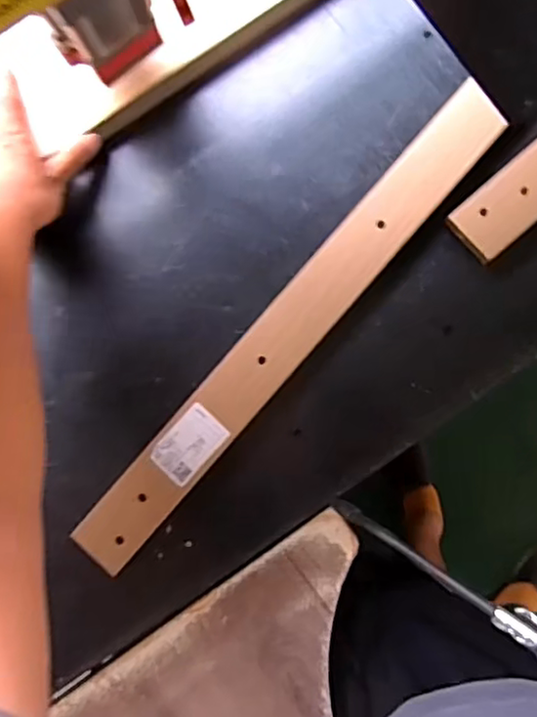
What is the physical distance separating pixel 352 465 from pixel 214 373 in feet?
0.46

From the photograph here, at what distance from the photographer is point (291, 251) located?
0.54 metres

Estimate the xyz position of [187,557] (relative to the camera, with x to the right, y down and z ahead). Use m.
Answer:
(-0.068, 0.167, 0.541)

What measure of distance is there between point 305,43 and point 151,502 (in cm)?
42.5

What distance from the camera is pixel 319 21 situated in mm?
551

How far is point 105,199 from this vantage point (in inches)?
22.61

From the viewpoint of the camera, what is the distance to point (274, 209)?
0.55 metres

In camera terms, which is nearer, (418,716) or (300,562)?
(418,716)

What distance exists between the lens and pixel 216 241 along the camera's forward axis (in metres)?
0.55

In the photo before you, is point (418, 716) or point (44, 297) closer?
point (418, 716)

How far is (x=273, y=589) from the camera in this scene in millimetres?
527

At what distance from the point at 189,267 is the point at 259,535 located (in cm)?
24.0

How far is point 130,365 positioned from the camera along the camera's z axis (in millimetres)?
549

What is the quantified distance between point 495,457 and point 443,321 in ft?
2.92

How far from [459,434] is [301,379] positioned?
0.89 m

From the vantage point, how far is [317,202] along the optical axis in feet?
1.79

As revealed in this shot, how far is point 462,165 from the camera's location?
519 mm

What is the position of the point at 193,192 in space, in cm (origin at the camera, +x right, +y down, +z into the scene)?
(-6.8, -15.0, 56.1)

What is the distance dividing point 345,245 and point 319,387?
0.398 ft

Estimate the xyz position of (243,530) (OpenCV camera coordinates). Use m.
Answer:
(-0.021, 0.145, 0.538)
